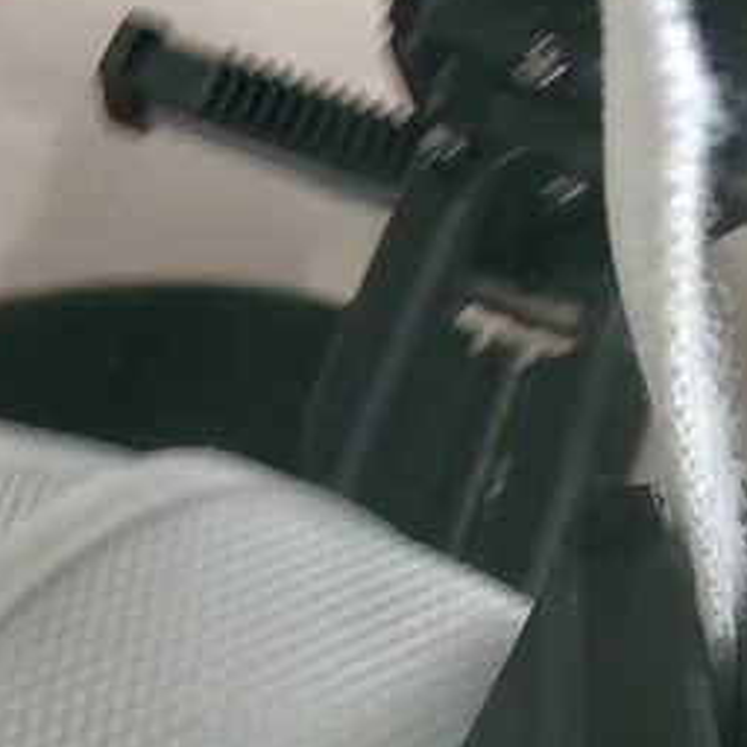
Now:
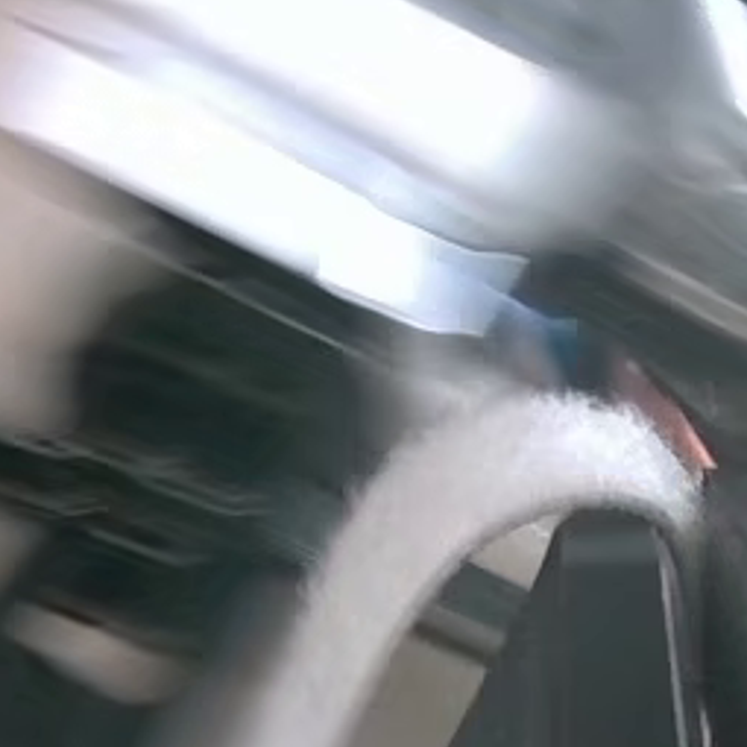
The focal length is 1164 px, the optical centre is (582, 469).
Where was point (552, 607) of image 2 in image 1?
on the gripper
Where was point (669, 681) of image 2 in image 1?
on the gripper
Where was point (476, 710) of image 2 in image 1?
on the gripper
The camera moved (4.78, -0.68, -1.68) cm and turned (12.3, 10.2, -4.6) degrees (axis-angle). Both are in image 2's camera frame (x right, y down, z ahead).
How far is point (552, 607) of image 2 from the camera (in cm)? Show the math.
Same point in image 1: it moves with the camera, so can't triangulate
Depth ~ 7.5 cm
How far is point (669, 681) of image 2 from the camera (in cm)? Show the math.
Same point in image 1: it moves with the camera, so can't triangulate
Depth ~ 6.5 cm
